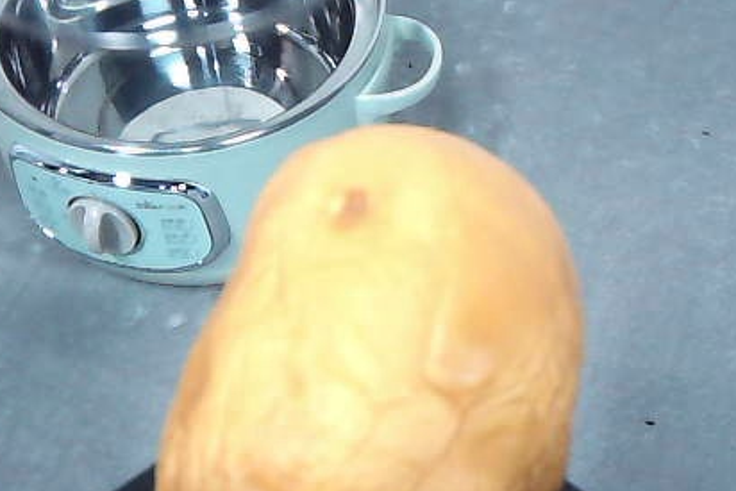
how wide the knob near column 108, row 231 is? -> My estimate is 3.8 cm.
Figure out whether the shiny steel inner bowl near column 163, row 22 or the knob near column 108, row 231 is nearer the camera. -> The knob is the nearer one.
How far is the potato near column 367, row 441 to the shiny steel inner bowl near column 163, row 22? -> The distance is about 53.3 cm.
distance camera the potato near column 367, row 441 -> The depth is 8.3 cm.
